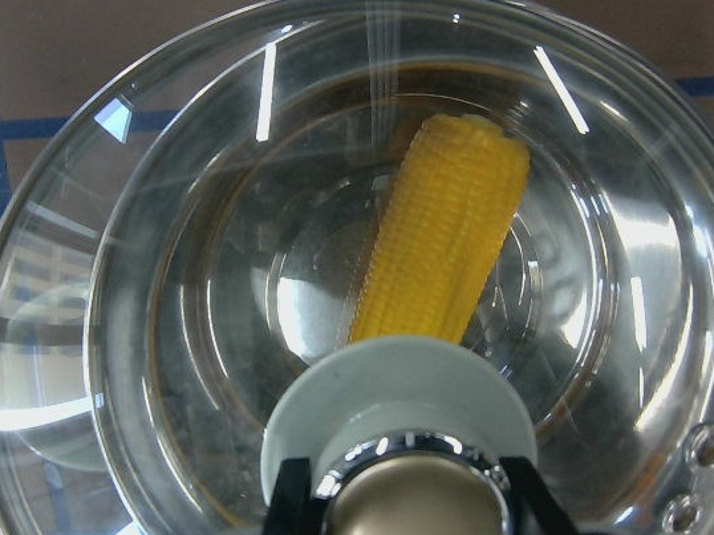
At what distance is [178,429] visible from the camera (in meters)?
0.23

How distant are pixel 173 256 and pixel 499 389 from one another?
0.13m

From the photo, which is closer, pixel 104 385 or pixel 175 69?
pixel 175 69

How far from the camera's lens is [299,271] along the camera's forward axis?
0.963 feet

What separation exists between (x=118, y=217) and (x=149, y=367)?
0.06 meters

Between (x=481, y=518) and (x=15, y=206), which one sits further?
(x=15, y=206)

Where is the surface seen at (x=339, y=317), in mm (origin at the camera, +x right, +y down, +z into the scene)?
(-9, 25, 303)

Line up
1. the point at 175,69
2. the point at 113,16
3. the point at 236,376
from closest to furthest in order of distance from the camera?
the point at 175,69
the point at 236,376
the point at 113,16

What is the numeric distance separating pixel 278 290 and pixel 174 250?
7.4 centimetres

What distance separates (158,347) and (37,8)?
19.2cm

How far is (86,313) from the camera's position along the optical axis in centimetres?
19.6

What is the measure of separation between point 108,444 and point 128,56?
19.7 centimetres

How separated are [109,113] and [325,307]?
157 millimetres

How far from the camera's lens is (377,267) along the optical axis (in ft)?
0.84

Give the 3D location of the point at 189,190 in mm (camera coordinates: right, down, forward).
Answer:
(-57, -26, 207)

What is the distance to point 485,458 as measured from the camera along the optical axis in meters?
0.13

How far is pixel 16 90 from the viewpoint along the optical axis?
0.31 meters

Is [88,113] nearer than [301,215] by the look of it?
Yes

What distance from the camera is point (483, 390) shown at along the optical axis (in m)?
0.15

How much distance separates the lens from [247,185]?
23.8 cm

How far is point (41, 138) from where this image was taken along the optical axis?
315mm

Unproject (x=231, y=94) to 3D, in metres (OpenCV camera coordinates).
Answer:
(-0.038, -0.053, 0.187)

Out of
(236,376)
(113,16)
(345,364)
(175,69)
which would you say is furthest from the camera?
(113,16)
